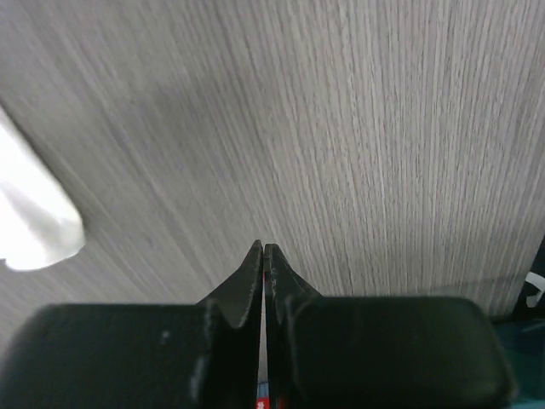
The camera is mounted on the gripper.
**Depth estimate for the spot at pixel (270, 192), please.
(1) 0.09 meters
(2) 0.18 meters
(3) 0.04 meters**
(2) 0.18 meters

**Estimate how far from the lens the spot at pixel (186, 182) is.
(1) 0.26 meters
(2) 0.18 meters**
(2) 0.18 meters

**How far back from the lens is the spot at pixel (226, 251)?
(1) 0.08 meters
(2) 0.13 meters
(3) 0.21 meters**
(3) 0.21 meters

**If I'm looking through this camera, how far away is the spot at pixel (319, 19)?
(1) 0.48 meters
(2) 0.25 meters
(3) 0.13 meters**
(3) 0.13 meters

